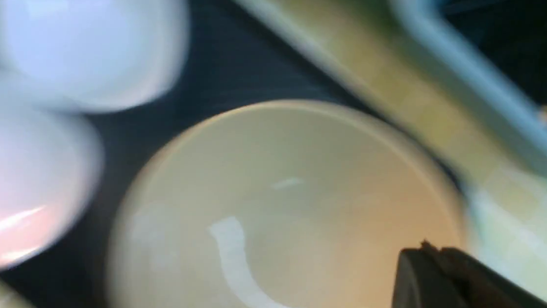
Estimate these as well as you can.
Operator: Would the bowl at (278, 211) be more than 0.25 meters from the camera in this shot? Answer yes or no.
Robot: yes
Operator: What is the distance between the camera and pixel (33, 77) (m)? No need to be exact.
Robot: 0.34 meters
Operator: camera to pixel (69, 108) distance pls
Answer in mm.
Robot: 338 millimeters
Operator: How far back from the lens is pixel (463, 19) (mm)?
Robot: 387 millimeters
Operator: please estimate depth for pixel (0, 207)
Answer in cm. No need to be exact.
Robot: 33 centimeters
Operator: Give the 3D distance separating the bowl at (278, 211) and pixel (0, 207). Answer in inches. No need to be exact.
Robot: 8 inches
